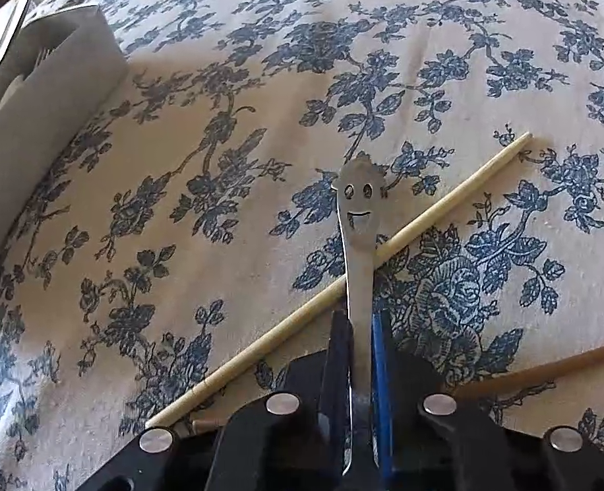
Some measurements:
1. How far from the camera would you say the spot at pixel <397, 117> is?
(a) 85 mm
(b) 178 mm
(b) 178 mm
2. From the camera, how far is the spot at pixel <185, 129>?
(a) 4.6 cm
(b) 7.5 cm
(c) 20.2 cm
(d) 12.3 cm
(c) 20.2 cm
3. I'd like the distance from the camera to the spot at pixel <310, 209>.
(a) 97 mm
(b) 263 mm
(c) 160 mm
(c) 160 mm
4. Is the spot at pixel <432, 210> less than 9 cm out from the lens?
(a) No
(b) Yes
(a) No
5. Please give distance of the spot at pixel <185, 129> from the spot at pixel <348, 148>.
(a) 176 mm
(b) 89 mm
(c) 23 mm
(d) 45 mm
(b) 89 mm
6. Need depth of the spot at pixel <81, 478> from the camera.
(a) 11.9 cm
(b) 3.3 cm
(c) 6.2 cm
(a) 11.9 cm
